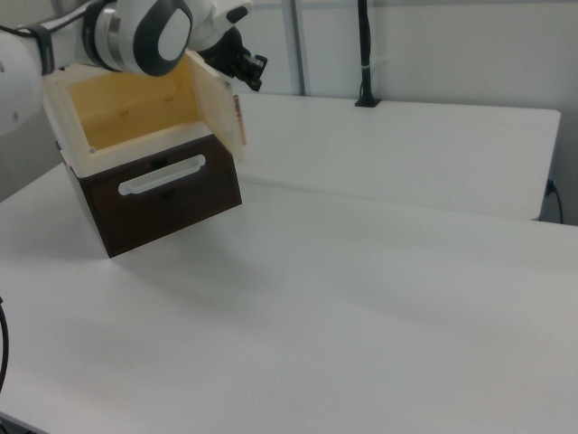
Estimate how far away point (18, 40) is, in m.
0.596
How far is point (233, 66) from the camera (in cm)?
93.0
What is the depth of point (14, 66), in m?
0.574
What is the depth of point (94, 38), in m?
0.758
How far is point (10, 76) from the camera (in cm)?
56.9
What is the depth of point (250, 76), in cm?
98.0
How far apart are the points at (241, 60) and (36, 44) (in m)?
0.324
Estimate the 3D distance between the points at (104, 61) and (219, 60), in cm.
19.1
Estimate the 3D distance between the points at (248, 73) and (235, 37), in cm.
10.4
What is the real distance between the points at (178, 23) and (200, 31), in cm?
7.6
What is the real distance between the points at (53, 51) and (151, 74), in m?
0.129
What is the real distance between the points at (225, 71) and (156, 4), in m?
0.269
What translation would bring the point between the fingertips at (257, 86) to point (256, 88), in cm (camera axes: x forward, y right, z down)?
-1.4, -0.3, 0.7
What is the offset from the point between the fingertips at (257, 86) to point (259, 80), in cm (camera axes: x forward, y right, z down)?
-2.2, 0.5, -0.5
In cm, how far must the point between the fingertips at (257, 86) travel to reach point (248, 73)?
5.1
